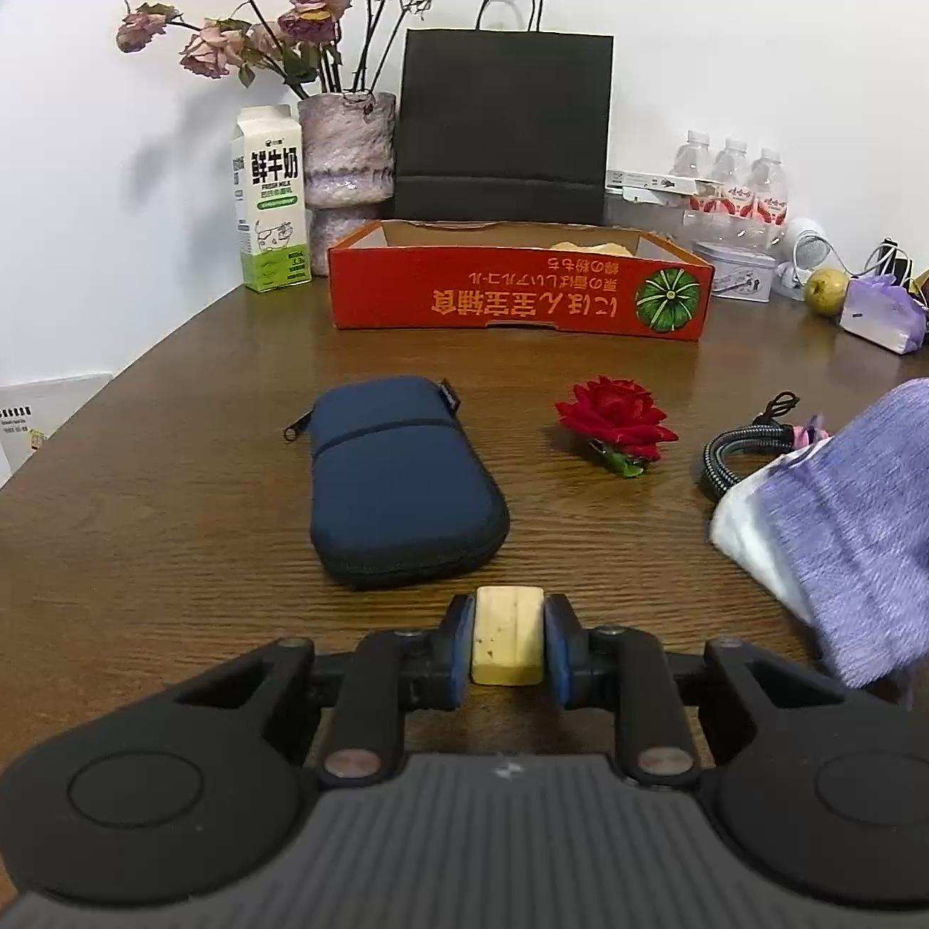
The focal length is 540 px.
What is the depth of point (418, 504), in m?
0.19
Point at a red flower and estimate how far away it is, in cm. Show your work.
Location: (610, 411)
Edges: (573, 393), (677, 439)
Span in pixels = sqrt((677 - 573)^2 + (439 - 393)^2) = 114 px
Real span: about 5.8 cm
Distance from the camera = focal length * real span / span in pixels = 540 * 5.8 / 114 = 27.5 cm
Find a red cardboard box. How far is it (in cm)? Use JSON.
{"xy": [399, 272], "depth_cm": 40.6}
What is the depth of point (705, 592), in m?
0.19
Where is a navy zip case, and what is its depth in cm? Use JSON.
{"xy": [407, 504], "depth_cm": 18.9}
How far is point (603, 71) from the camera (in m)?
0.49
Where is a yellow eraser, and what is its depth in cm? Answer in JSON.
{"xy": [507, 614], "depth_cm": 13.6}
